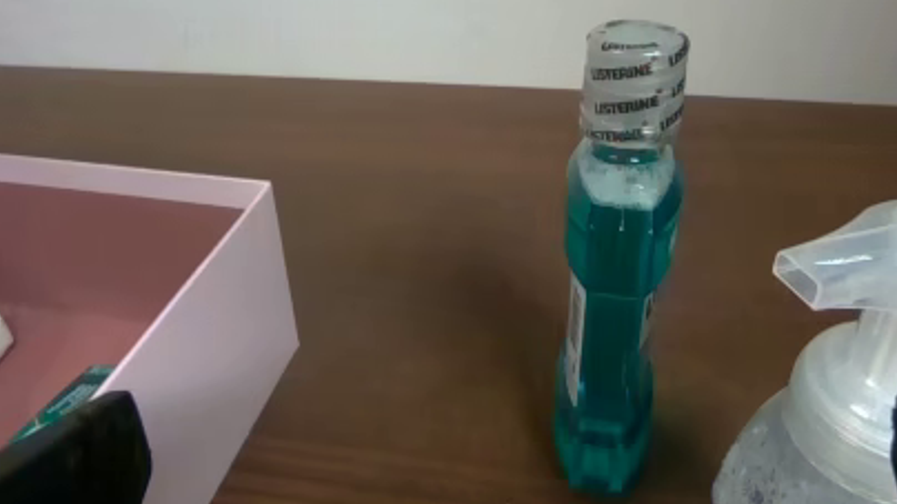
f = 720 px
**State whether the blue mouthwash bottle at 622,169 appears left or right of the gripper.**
Right

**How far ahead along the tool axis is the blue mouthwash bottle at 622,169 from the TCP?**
125 mm

